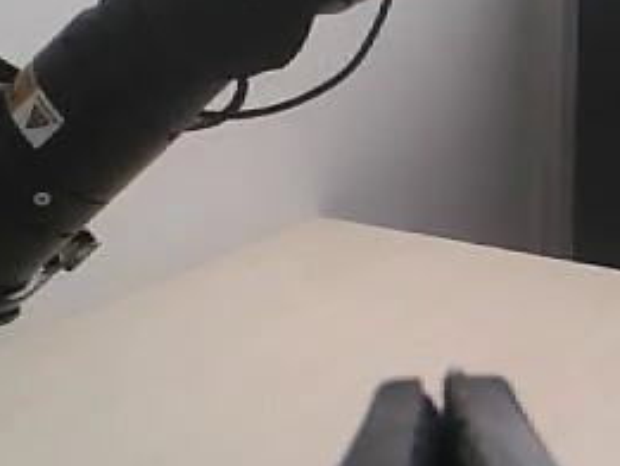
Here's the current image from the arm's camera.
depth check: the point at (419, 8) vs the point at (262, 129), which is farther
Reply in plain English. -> The point at (419, 8), I'd say.
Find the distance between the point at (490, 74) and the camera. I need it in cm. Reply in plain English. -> 148.1 centimeters, roughly.
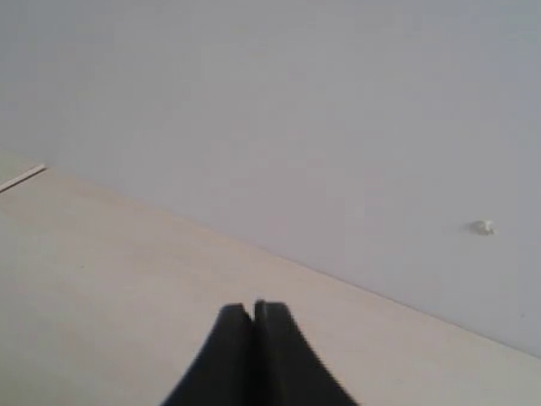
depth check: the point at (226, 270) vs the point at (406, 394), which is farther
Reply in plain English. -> The point at (226, 270), I'd say.
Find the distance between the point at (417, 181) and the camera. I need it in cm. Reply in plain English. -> 64.8 centimeters, roughly.
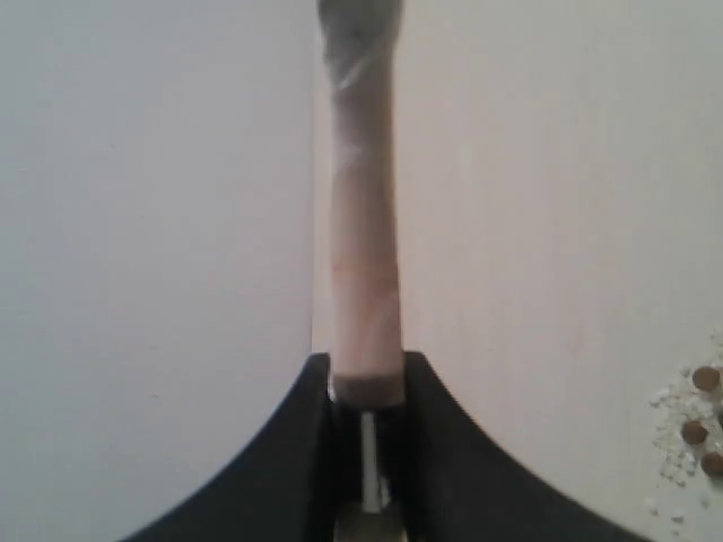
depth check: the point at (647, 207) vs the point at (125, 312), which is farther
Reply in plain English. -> The point at (125, 312), I'd say.
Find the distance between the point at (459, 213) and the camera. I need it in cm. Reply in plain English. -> 33.4 centimeters, roughly.
